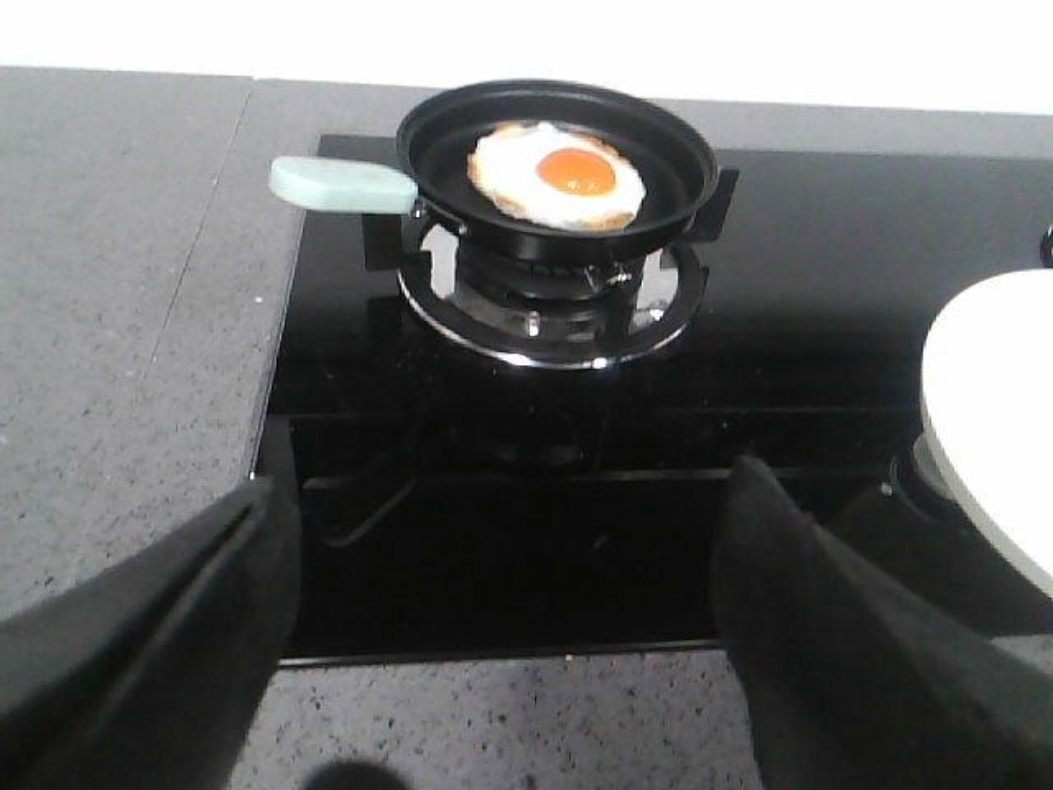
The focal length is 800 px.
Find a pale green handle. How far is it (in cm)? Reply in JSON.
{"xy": [338, 183], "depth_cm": 32.2}
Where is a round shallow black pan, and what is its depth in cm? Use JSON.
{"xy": [556, 167], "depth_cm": 42.4}
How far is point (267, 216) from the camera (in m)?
0.508
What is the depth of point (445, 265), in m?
0.453
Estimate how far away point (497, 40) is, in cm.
65.9
